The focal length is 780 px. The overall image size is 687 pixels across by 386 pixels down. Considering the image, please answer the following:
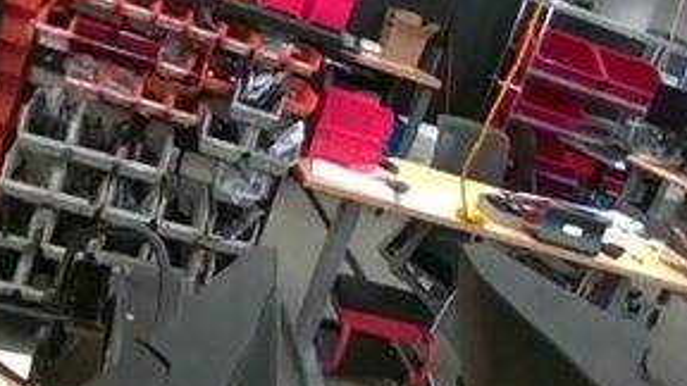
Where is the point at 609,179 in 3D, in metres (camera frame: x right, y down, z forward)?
(1.593, -0.085, 4.794)

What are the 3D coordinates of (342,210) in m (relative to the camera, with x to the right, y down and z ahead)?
(-0.010, 0.062, 2.802)

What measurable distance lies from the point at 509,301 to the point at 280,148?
2281mm

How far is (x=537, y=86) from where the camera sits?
5.338 meters

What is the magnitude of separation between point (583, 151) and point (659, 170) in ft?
2.402

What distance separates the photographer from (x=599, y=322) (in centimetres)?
8.2

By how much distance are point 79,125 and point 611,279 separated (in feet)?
7.118

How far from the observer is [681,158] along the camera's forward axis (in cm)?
472.6

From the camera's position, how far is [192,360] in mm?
71

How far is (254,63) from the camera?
230.0cm

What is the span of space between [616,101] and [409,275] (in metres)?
2.798

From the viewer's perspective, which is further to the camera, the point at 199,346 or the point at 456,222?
the point at 456,222

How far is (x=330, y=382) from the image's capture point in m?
2.796

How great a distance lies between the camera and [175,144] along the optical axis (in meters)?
2.334

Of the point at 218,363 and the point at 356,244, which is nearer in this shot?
the point at 218,363

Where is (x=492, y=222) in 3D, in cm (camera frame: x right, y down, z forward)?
(48.6, 9.6, 261.1)

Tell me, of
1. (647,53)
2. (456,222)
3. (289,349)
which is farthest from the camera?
(647,53)

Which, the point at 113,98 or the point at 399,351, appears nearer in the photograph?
the point at 113,98

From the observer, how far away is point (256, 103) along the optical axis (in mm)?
2293

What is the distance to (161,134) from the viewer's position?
7.585ft

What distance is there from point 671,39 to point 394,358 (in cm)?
355.3

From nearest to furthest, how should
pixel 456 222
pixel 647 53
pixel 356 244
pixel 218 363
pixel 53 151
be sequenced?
pixel 218 363 < pixel 53 151 < pixel 456 222 < pixel 356 244 < pixel 647 53

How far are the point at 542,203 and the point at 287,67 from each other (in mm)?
1122
